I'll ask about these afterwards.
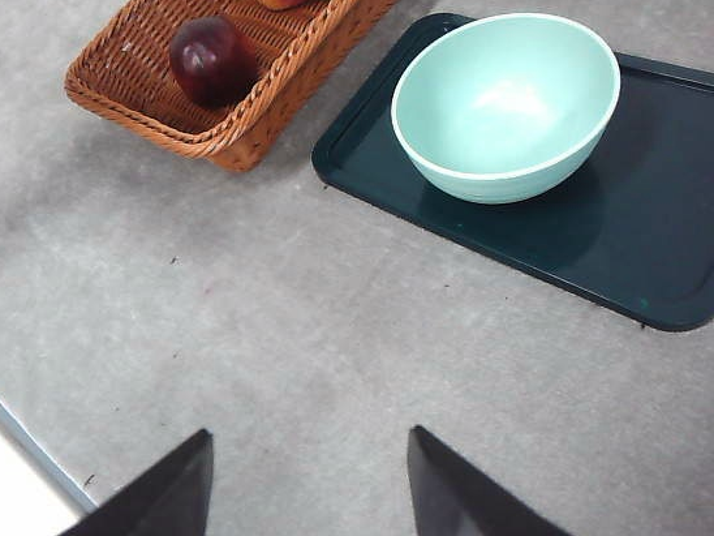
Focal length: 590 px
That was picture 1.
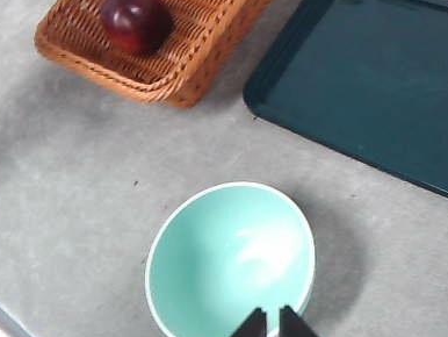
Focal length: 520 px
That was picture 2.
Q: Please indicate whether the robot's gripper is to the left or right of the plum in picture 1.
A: Right
